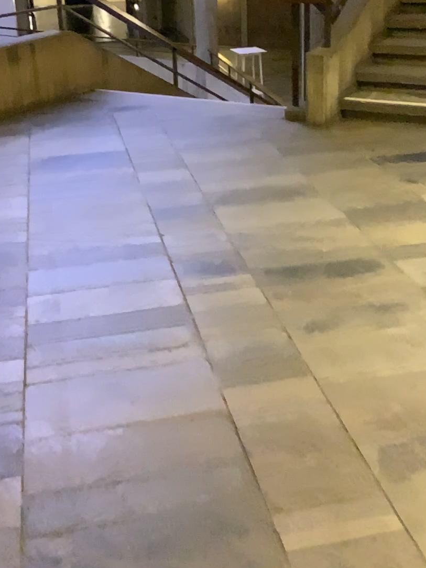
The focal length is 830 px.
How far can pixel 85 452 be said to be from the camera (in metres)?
2.39

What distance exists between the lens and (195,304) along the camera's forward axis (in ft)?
10.5

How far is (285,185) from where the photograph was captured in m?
4.39

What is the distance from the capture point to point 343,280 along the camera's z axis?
11.0ft

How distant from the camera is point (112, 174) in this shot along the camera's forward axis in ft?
15.4

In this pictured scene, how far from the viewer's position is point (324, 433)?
2436 millimetres

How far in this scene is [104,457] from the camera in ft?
7.80

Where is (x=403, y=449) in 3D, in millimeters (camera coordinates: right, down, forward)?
(526, 453, 2358)

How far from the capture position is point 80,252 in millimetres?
3684

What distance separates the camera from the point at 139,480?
2279 mm

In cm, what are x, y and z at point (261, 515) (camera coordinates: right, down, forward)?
(12, 57, 214)

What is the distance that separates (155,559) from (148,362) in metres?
0.90

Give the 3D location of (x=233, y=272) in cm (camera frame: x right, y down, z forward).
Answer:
(9, -5, 344)
